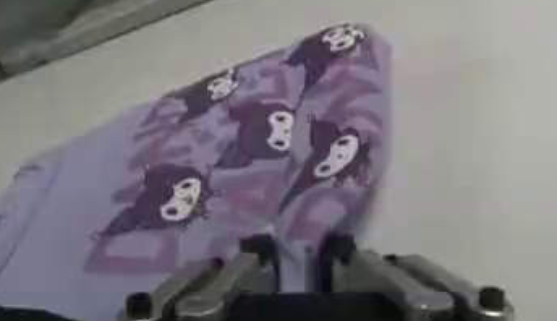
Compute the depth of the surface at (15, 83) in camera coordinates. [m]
The camera is 0.719 metres from the surface at (15, 83).
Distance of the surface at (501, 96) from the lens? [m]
0.262 metres or so.
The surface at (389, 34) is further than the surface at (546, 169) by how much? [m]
That's about 0.154 metres.
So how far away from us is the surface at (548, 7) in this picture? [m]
About 0.307 metres from the camera.
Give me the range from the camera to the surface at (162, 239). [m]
0.280 metres.
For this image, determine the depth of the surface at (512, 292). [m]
0.184 metres or so.
